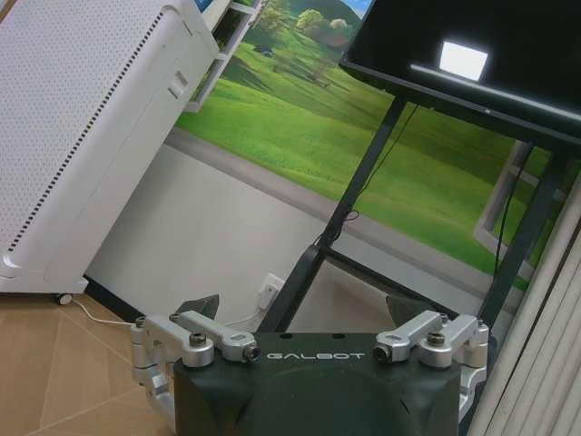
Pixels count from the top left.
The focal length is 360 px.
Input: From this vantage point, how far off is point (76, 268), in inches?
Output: 45.6
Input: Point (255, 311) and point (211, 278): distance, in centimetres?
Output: 21.1
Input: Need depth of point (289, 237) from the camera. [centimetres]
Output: 131.1
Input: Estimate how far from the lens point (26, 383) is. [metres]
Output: 0.763
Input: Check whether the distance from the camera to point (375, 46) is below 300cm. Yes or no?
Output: Yes.
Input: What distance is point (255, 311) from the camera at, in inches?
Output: 50.3
